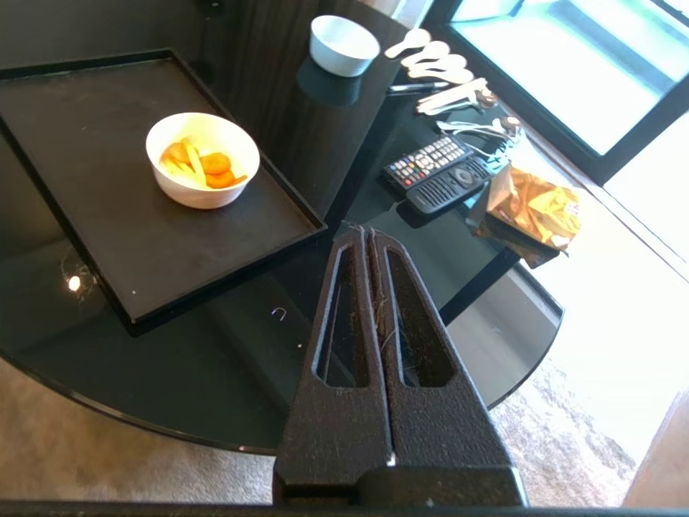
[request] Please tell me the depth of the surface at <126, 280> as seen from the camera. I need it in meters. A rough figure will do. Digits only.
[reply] 0.43
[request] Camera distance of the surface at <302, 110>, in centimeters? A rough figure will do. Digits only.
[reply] 69
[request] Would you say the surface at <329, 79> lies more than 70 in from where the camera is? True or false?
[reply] false
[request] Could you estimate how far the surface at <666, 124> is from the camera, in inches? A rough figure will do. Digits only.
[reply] 65
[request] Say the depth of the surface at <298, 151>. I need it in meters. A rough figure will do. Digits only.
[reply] 0.63
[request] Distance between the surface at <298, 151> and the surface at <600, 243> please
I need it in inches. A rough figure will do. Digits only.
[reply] 53
